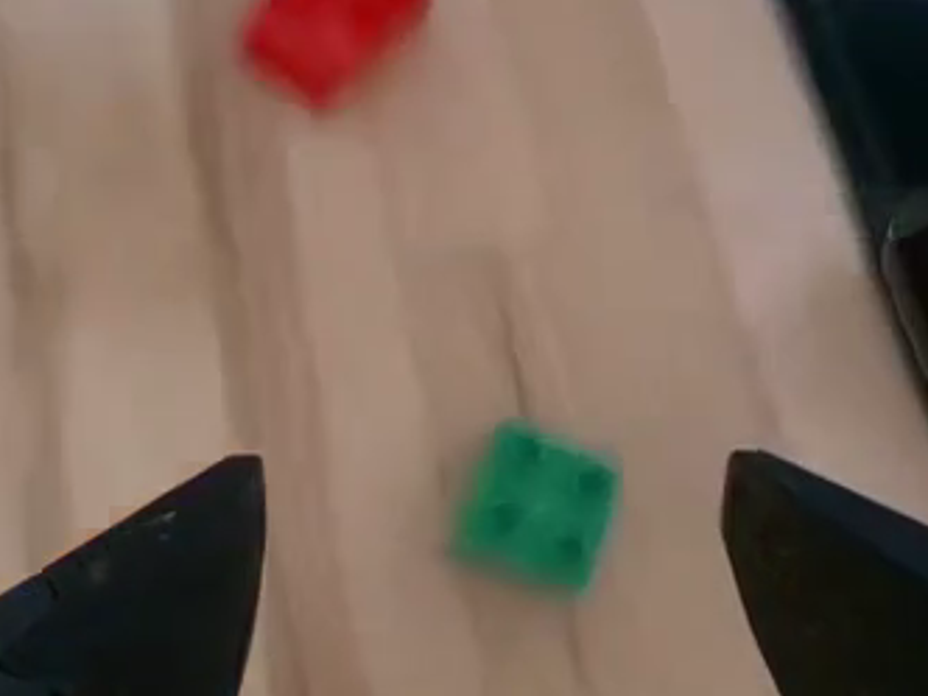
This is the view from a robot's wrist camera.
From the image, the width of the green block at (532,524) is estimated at 1.2 inches.
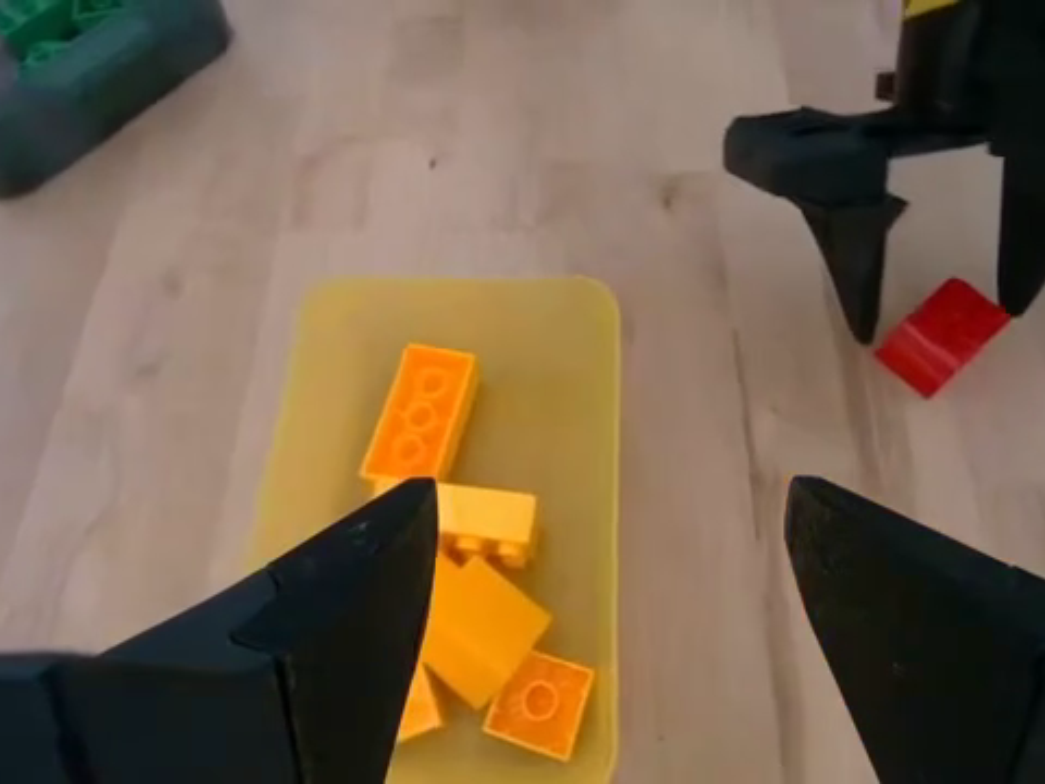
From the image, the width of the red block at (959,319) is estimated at 1.2 inches.
